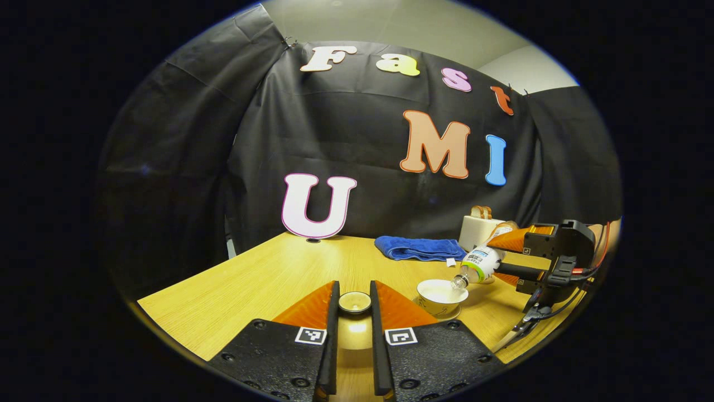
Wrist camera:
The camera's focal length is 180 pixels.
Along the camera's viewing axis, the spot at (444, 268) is 43.6 centimetres out.
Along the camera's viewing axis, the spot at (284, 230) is 70.6 centimetres out.
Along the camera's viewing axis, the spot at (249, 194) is 60.9 centimetres out.
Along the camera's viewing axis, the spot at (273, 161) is 67.7 centimetres out.
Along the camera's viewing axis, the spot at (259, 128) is 59.1 centimetres out.
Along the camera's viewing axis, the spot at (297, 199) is 69.9 centimetres out.
